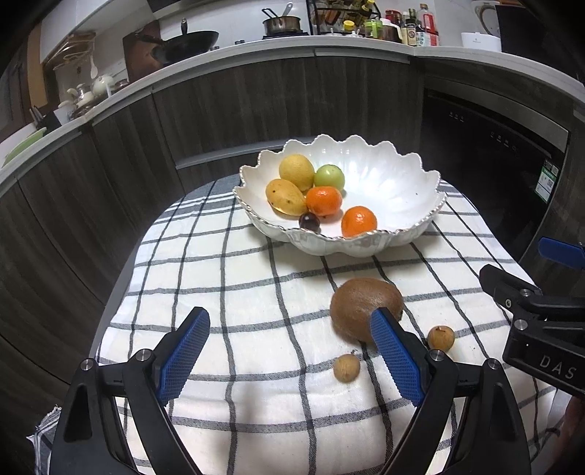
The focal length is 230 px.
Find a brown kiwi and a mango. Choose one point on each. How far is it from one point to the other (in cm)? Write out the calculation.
Brown kiwi: pixel (361, 303), depth ≈ 16.3 cm
Mango: pixel (285, 197), depth ≈ 29.4 cm
Difference across the image ≈ 12.5 cm
Depth difference = 29.4 − 16.3 = 13.1 cm
Straight-line distance = √(difference across the image² + depth difference²) = √(12.5² + 13.1²) = 18.1 cm
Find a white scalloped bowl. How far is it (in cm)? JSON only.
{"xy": [402, 234], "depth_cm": 19.7}
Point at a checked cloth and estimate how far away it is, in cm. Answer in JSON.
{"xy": [227, 277], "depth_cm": 25.7}
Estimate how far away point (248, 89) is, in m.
0.615
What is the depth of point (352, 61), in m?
0.546
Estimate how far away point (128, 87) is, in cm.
49.9
